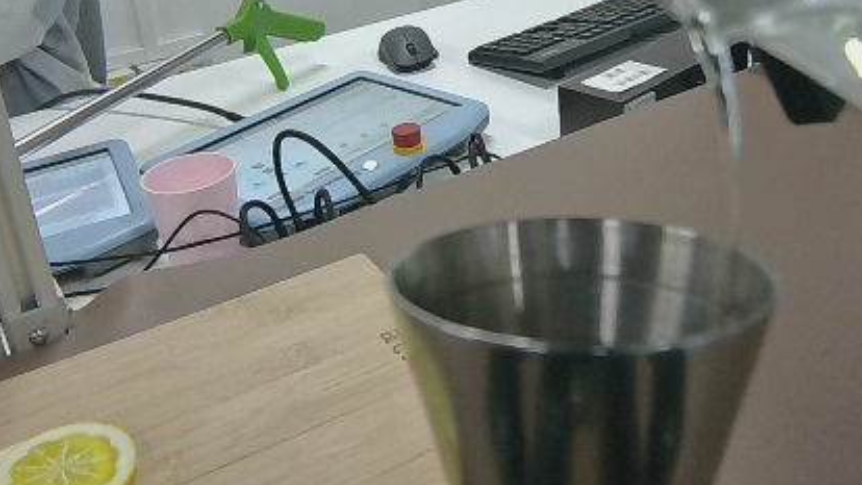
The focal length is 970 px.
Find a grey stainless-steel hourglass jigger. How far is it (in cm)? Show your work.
Pixel: (584, 458)
Opposite edges: (425, 405), (738, 405)
Size in the image = 738 - 425 = 313 px
Real size ≈ 3.7 cm
Depth = focal length × real size / size in the image = 970 × 3.7 / 313 = 11.5 cm
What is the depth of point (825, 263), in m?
0.568
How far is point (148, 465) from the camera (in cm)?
42.5
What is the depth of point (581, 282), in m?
0.140
